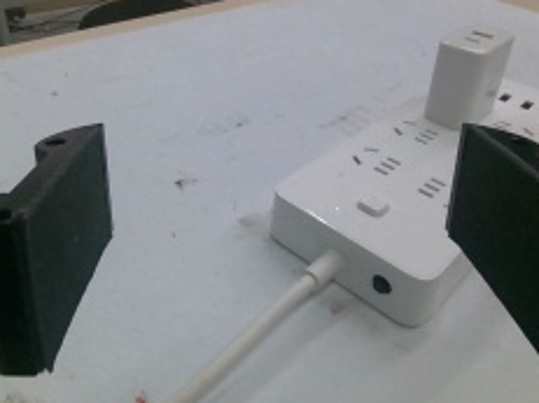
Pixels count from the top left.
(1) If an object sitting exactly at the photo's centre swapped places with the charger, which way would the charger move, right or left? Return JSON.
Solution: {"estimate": "left"}
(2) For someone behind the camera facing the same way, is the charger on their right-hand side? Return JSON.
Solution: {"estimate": "yes"}
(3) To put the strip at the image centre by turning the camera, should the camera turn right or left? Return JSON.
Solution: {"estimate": "right"}
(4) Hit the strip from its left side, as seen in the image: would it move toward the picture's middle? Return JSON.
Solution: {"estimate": "no"}
